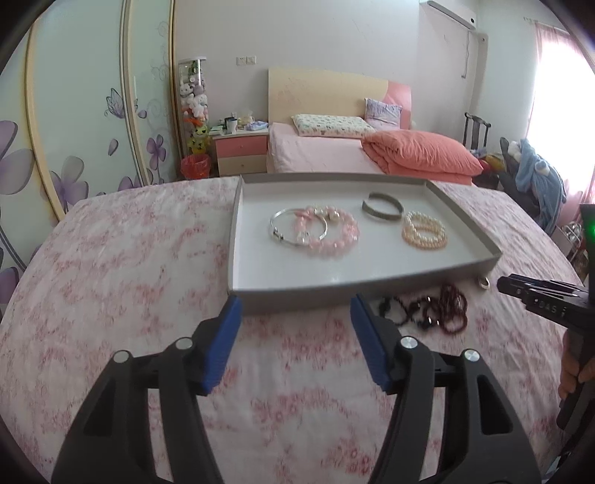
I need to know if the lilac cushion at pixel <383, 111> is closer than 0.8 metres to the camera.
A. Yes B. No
B
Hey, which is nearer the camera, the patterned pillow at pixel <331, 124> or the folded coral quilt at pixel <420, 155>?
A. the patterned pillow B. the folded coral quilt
B
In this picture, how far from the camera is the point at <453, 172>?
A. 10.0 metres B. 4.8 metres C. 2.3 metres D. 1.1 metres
D
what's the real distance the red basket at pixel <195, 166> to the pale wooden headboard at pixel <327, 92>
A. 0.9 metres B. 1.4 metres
B
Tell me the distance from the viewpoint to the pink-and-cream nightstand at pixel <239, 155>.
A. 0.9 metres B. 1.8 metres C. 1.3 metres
B
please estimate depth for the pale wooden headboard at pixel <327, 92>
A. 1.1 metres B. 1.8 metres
B
